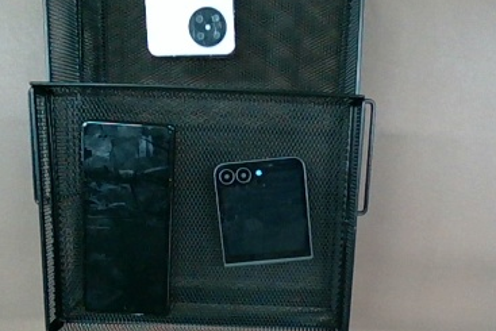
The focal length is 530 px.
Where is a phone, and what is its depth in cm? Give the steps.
Pixel: (127, 156)
Endpoints: (123, 313), (129, 123)
Size in pixels = √((129 − 123)² + (313 − 123)²) = 190 px
Real size ≈ 15.5 cm
Depth = focal length × real size ÷ size in pixels = 530 × 15.5 ÷ 190 = 43.2 cm
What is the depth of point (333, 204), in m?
0.457
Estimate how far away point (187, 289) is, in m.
0.471
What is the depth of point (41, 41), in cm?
51.8
